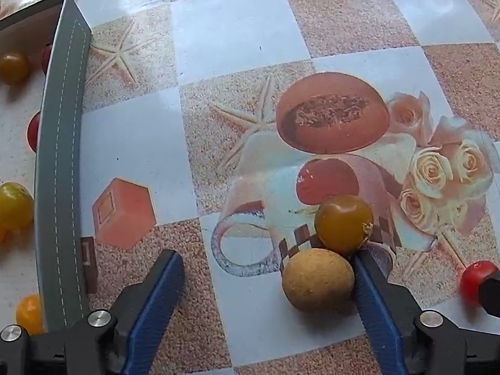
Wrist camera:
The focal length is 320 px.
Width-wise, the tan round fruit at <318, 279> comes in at 1.0 inches.
